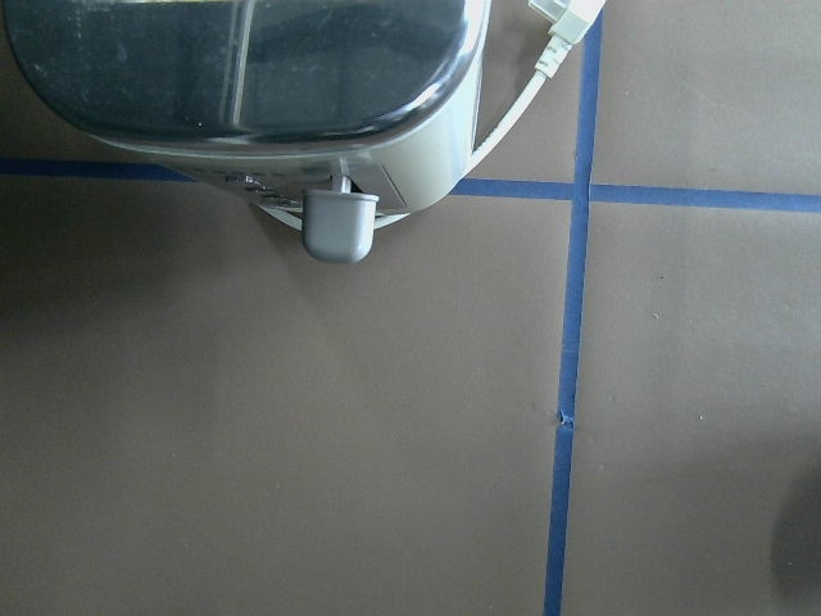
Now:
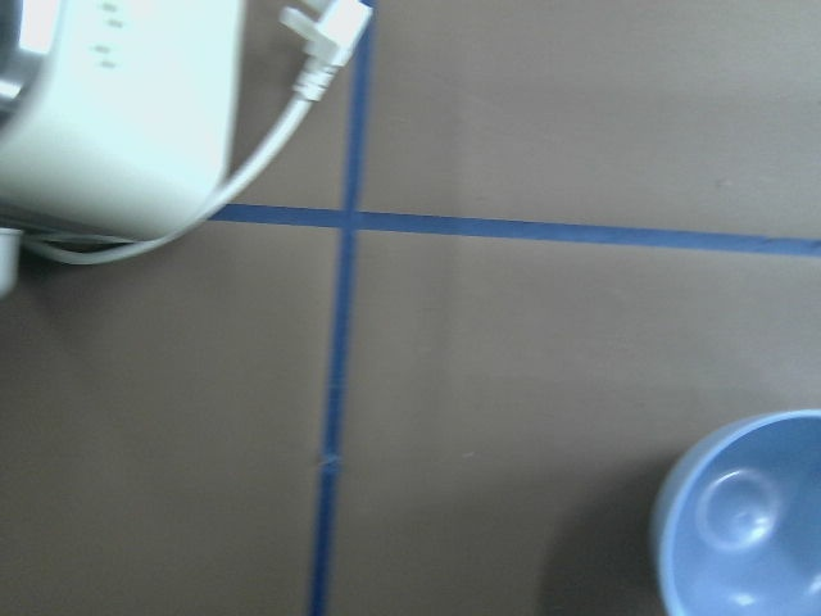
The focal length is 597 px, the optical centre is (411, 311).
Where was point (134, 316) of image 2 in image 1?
[379, 287]
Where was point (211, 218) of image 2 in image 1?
[450, 193]
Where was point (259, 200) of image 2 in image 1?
[494, 175]
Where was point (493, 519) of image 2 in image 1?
[725, 478]
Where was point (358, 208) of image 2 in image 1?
[590, 181]
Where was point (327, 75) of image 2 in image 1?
[566, 52]
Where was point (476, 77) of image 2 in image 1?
[706, 50]
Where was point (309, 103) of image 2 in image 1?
[543, 81]
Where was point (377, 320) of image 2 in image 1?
[610, 287]
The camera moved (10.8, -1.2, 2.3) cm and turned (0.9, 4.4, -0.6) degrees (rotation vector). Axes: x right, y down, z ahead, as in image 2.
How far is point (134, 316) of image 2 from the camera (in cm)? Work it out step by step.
Same point in image 1: (379, 287)
Lens distortion: small
Corrected for the turn = (379, 287) rotated by (-0.9, -4.4, 0.6) degrees = (333, 296)
Disparity in x = 333 − 134 = 199 px
Pixels from centre = 333 − 411 = -78 px
Depth = (focal length × move right − pixels from centre × move ahead) ÷ disparity = (597 × 10.8 − (-78) × 2.3) ÷ 199 = (6447.6 − (-179.4)) ÷ 199 = 6627 ÷ 199 = 33.3 cm
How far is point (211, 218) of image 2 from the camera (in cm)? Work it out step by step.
Same point in image 1: (450, 193)
Lens distortion: small
Corrected for the turn = (450, 193) rotated by (-0.9, -4.4, 0.6) degrees = (405, 203)
Disparity in x = 405 − 211 = 194 px
Pixels from centre = 405 − 411 = -6 px
Depth = (focal length × move right − pixels from centre × move ahead) ÷ disparity = (597 × 10.8 − (-6) × 2.3) ÷ 194 = (6447.6 − (-13.8)) ÷ 194 = 6461.4 ÷ 194 = 33.3 cm
